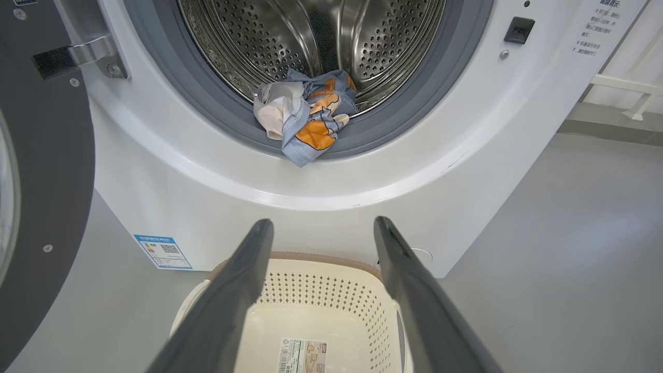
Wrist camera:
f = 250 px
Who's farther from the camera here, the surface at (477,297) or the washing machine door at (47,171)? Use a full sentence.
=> As for the surface at (477,297) and the washing machine door at (47,171), the farther away is the surface at (477,297).
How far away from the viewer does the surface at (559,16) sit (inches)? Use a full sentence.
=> The distance from the camera to the surface at (559,16) is 8.5 in.
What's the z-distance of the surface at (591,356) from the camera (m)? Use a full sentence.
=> Seen from the camera, the surface at (591,356) lies at a depth of 0.425 m.
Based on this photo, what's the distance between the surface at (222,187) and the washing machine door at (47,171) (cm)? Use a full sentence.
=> Going straight from the surface at (222,187) to the washing machine door at (47,171) covers 17.1 cm.
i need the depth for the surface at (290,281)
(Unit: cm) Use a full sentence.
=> The range from the camera to the surface at (290,281) is 44.1 cm.
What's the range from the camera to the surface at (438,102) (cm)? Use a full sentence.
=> The distance from the camera to the surface at (438,102) is 28.2 cm.
